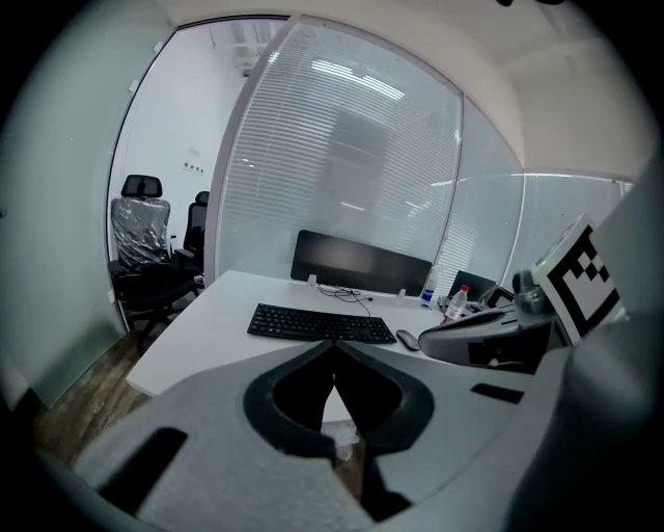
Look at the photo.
Given 30 cm, is the point at 459,219 nearer the camera than that?
No.
How far does the point at 304,289 lie from the point of view of this shot? Use centimeters.
Approximately 69.2 cm.
Measure how far the point at 459,219 and the point at 304,289 are from each other. Use centimeters.
Approximately 107.5 cm.
What's the spatial distance between the point at 225,288 and the point at 369,224? Use centimeters.
Approximately 69.6 cm.
